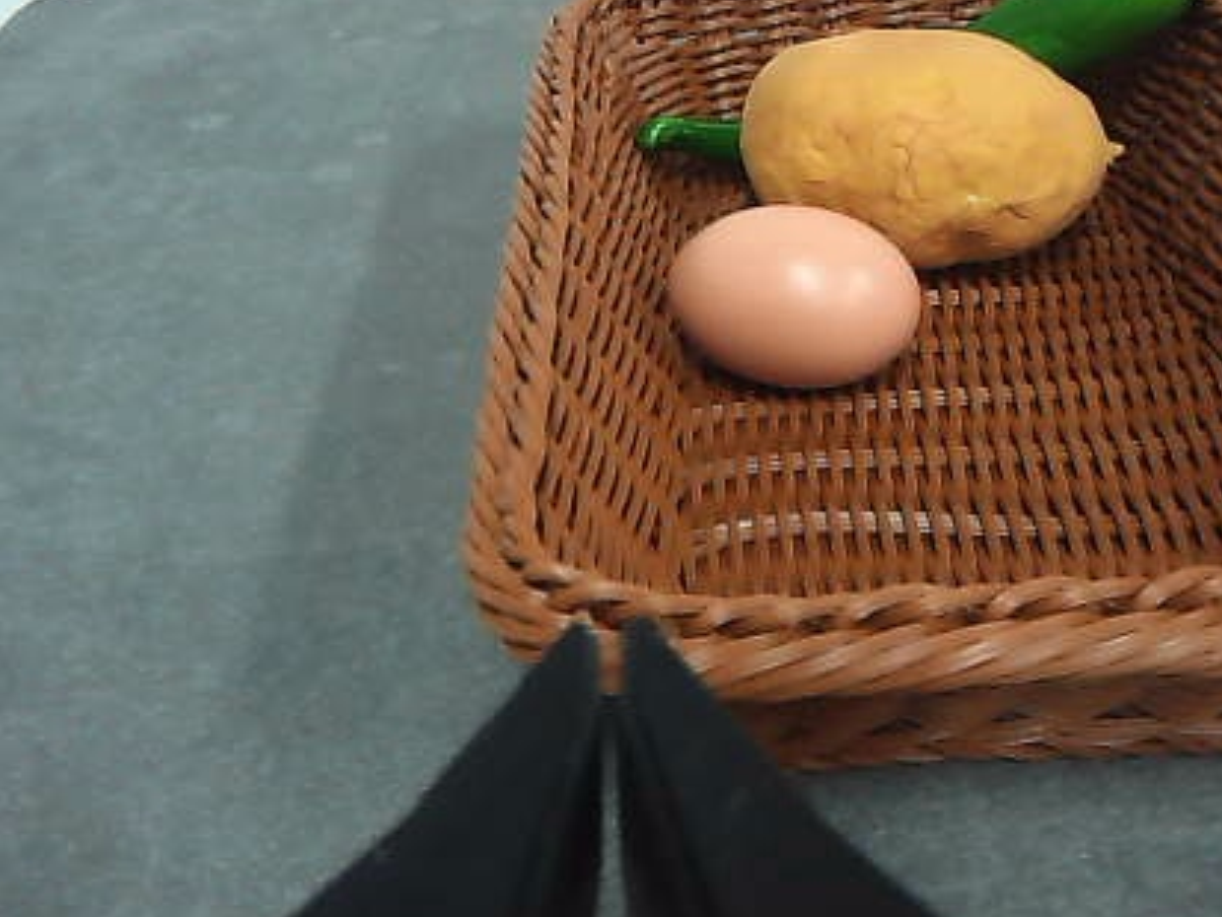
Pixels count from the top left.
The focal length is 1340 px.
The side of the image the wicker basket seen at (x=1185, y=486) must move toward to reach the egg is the left.
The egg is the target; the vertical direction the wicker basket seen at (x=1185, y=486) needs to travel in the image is up.
